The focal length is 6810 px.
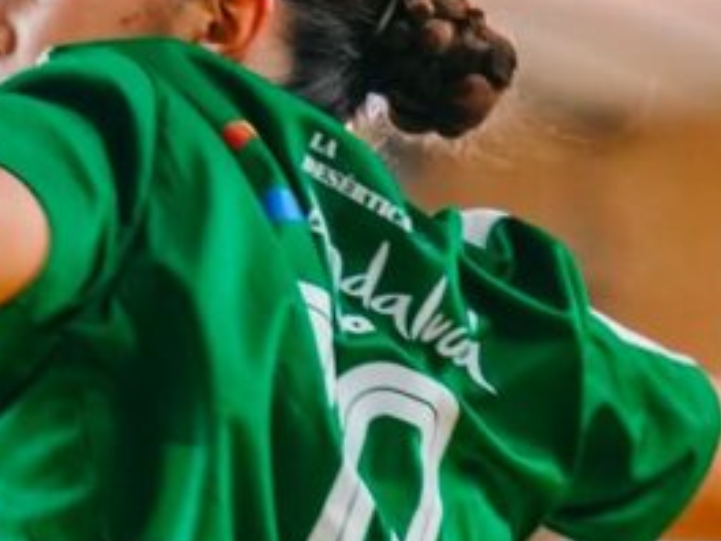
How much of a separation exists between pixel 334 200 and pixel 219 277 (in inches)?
11.8

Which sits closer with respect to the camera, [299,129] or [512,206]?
[299,129]

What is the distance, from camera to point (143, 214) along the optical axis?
3.51 metres

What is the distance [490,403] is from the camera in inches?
156

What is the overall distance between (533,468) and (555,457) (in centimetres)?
5

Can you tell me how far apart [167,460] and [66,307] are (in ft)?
0.40

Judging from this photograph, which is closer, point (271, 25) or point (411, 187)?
point (271, 25)

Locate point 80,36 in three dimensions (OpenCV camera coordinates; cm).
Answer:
(-16, -13, 382)

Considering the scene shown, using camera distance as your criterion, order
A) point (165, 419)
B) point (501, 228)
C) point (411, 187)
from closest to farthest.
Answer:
1. point (165, 419)
2. point (501, 228)
3. point (411, 187)

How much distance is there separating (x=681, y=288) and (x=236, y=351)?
14492 millimetres

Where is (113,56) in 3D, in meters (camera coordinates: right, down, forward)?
(-0.13, -0.11, 3.56)

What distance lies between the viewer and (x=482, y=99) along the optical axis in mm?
4229

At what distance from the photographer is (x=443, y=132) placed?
4.25 meters

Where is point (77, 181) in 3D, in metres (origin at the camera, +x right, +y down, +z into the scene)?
(-0.14, -0.04, 3.37)

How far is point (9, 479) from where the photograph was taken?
11.7 feet

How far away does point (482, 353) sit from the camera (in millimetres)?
4005

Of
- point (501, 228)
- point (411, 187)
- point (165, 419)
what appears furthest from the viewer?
point (411, 187)

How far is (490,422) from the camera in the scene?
397cm

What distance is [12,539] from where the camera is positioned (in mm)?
3558

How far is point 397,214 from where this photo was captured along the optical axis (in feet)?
12.8

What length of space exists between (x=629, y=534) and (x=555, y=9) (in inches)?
484

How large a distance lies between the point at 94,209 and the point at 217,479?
213 millimetres

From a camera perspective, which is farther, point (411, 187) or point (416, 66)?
point (411, 187)
